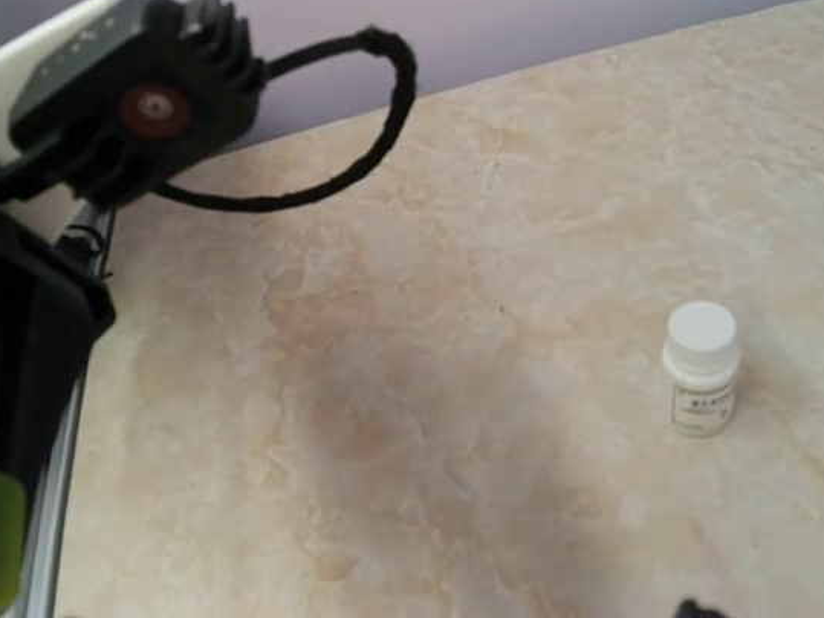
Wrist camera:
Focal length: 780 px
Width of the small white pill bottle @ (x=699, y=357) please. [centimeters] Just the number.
3.1
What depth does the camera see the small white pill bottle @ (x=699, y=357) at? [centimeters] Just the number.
30.5
